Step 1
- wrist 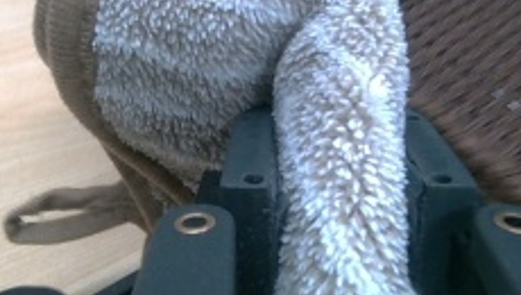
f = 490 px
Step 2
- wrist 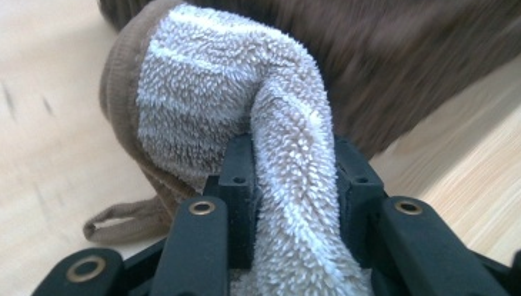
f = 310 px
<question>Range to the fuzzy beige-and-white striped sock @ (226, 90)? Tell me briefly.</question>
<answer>Maybe 0.092 m.</answer>
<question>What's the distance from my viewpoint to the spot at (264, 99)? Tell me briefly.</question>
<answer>It's roughly 0.090 m from the lens.</answer>
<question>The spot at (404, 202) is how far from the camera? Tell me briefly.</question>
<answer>It's roughly 0.073 m from the lens.</answer>
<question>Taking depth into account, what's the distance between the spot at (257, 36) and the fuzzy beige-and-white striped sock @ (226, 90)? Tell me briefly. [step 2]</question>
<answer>That's roughly 0.018 m.</answer>
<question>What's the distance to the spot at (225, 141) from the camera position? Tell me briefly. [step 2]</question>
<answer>I'd estimate 0.099 m.</answer>
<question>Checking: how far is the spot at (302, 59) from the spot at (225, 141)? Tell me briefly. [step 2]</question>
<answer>~0.035 m</answer>
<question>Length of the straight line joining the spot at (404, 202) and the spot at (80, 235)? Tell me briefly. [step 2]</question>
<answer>Just about 0.162 m.</answer>
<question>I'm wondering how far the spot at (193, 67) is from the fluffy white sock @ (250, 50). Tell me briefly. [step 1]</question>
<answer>About 0.011 m.</answer>
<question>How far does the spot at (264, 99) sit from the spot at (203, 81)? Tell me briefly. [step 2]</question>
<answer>Just about 0.019 m.</answer>
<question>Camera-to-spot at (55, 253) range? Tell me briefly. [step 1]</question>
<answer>0.210 m or so.</answer>
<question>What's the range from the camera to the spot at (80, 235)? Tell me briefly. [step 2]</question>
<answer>Close to 0.164 m.</answer>
